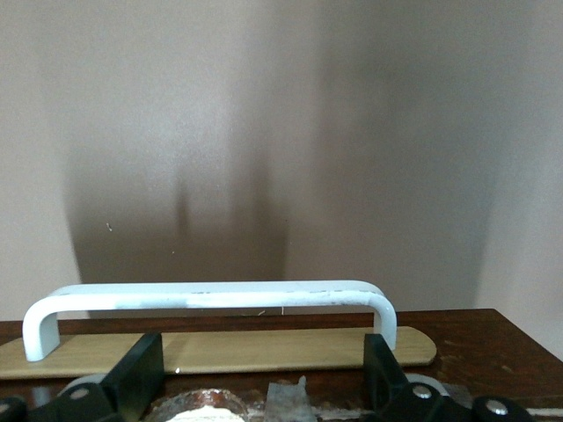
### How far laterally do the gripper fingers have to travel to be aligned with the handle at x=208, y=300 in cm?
Left: 2.4 cm.

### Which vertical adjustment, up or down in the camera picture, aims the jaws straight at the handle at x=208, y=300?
Up.

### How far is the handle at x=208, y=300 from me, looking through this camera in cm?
Approximately 15.1 cm.

